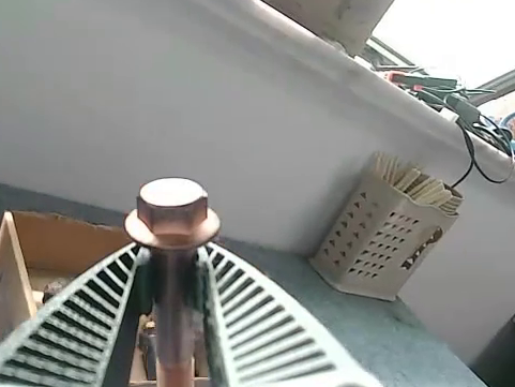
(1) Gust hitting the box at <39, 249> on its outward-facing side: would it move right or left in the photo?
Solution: right
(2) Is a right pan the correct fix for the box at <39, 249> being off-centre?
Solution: no
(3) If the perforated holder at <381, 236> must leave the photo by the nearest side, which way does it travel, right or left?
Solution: right
